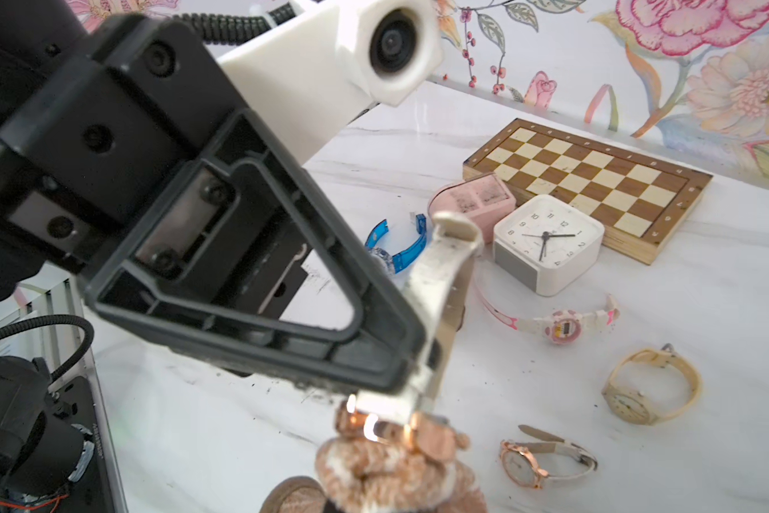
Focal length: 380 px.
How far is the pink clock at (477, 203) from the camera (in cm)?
43.2
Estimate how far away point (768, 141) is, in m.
0.442
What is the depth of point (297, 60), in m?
0.117
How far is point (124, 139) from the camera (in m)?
0.089
